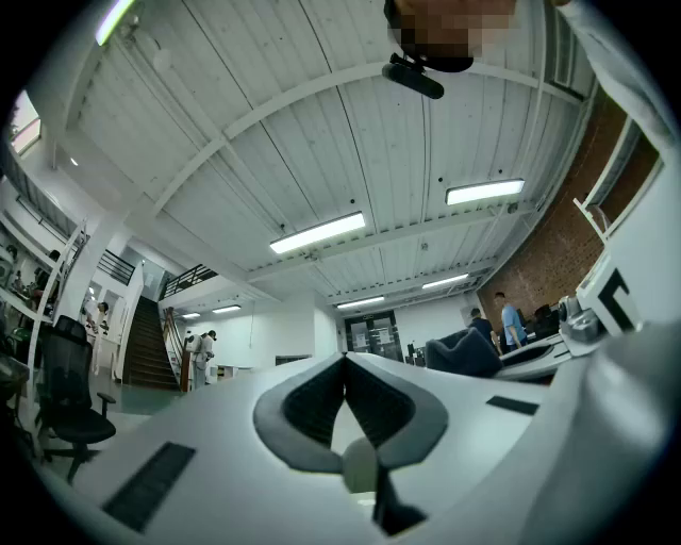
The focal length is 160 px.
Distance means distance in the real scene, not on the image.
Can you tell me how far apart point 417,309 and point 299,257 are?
3808 millimetres

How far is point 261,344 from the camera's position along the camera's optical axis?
3.485 m

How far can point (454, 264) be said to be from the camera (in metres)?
3.449

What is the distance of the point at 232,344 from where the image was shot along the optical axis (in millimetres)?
3715

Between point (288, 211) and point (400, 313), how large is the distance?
13.748 feet

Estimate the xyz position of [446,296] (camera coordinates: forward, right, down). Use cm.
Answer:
(431.9, 322.0, 66.0)

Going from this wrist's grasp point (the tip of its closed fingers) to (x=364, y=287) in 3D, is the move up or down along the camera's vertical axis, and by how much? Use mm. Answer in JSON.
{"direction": "down", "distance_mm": 289}

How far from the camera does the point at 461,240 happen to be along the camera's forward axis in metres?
2.638

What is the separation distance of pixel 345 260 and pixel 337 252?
52.5 cm

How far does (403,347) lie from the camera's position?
13.603 feet

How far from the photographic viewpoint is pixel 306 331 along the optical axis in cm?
333.0

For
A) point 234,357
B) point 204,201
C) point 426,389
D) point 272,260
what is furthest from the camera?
point 234,357

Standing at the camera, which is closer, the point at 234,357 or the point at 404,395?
the point at 404,395

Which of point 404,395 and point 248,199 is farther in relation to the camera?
point 248,199

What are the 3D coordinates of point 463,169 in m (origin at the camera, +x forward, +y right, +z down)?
(1.440, 1.485, -1.268)

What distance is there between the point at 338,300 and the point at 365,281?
934 mm

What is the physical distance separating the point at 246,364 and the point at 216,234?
3.166 m

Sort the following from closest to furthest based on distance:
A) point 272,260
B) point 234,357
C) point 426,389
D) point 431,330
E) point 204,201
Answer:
point 426,389, point 204,201, point 272,260, point 234,357, point 431,330

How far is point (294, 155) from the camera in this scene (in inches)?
51.66

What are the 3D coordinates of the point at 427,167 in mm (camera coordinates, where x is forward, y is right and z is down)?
(1468, 975, -1202)

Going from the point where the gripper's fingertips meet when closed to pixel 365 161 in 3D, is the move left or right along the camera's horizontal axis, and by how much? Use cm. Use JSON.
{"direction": "right", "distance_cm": 25.1}

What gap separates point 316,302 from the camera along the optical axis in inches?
147.91

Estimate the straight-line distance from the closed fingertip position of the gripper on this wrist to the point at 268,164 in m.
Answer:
1.838

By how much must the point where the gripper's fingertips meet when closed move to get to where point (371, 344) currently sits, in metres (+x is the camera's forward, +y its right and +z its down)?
(4.310, 0.920, 1.987)

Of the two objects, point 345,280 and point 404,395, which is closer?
point 404,395

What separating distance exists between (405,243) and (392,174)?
1361 mm

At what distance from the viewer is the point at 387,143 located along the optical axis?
4.121 feet
